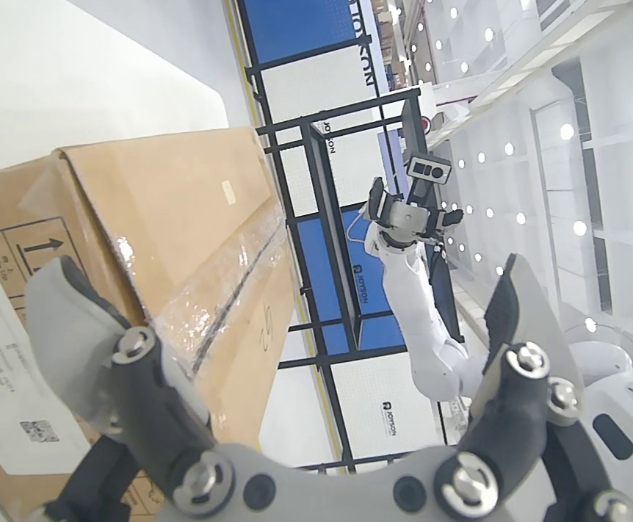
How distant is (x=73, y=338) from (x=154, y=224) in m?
0.10

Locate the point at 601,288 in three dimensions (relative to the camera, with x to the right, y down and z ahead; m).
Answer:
(3.915, 0.384, 4.536)

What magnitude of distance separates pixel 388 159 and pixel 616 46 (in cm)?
336.4

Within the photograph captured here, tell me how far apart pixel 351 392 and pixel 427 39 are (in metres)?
5.24

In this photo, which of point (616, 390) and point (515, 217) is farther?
point (515, 217)

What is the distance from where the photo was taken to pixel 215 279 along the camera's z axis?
232 millimetres

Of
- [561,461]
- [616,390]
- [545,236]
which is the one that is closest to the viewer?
[561,461]

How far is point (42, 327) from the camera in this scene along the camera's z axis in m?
0.08

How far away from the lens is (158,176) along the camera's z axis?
0.19m

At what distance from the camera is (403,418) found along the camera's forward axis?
3.46m

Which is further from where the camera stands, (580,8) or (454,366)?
(580,8)

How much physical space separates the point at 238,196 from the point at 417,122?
0.85 m

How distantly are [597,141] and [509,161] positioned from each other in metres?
1.29

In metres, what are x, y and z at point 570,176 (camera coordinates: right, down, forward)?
(3.515, -1.161, 4.537)

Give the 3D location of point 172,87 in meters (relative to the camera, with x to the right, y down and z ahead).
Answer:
(-0.235, -0.282, 0.564)

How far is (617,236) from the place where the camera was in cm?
412.1

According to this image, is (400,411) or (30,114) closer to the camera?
(30,114)

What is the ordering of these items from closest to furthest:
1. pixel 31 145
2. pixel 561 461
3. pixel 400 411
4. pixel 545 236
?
pixel 561 461 < pixel 31 145 < pixel 400 411 < pixel 545 236

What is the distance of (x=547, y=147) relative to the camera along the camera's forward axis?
4.73 metres

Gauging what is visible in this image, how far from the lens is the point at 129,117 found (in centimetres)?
44.2

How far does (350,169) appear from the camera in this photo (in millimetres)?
3112

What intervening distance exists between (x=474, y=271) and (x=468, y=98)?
9.725 ft

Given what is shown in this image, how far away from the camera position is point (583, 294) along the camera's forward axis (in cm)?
466.7
